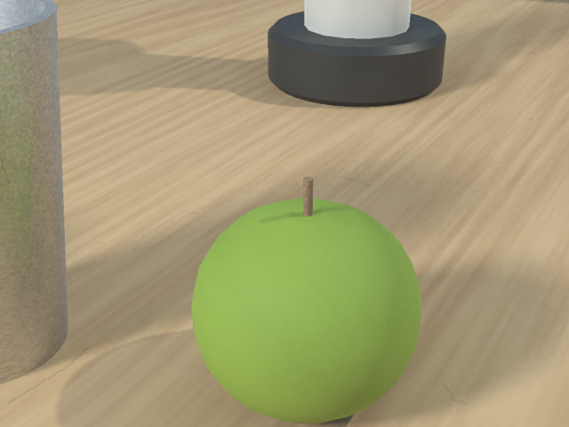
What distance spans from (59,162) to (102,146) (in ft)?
0.571

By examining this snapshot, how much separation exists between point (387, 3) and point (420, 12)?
0.234 metres

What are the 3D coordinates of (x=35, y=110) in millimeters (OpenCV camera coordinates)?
(-64, -26, 194)

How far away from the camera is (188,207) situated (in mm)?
323

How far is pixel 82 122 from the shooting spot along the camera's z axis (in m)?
0.415

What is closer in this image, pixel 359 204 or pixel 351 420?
pixel 351 420

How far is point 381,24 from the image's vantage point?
437 millimetres

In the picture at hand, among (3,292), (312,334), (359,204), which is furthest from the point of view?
(359,204)

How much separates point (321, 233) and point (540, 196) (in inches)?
7.09

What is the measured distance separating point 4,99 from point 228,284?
0.232ft

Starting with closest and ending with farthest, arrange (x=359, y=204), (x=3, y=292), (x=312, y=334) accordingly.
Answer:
(x=312, y=334) < (x=3, y=292) < (x=359, y=204)

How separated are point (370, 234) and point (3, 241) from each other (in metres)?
0.097

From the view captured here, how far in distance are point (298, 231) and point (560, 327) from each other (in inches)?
4.34

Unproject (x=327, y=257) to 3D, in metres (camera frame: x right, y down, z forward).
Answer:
(0.010, 0.011, 0.181)

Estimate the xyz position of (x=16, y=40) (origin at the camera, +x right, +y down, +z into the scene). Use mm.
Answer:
(-64, -41, 181)

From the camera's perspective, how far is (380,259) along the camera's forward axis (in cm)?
18.6

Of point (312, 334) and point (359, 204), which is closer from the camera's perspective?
point (312, 334)

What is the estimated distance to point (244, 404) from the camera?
19.5 centimetres

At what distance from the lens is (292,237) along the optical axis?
0.185 m

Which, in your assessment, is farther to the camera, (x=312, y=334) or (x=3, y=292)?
(x=3, y=292)

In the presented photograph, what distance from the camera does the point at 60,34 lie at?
0.588 metres

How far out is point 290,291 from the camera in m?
0.177

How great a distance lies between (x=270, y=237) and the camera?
0.186m
